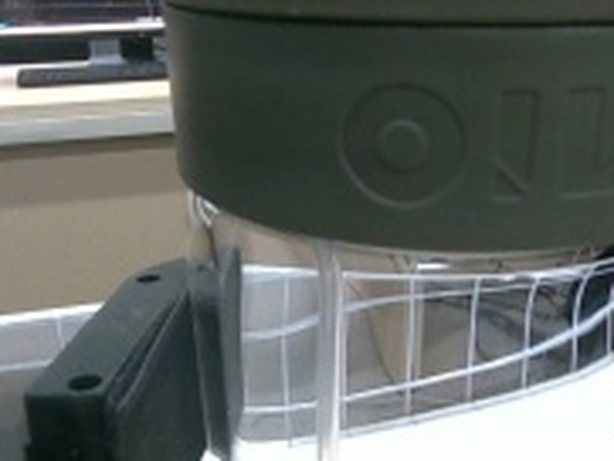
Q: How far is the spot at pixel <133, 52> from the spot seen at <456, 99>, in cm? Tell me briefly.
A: About 174.2 centimeters, straight-line.
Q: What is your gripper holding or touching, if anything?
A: Apparently the clear container with the green top.
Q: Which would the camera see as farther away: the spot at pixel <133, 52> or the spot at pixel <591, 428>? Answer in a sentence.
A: The farther one is the spot at pixel <133, 52>.
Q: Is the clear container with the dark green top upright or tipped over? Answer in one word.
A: Upright
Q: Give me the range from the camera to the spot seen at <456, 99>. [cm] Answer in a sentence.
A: It's roughly 5.4 centimeters from the lens.
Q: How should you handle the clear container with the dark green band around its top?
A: Grip it gently and keep it upright.
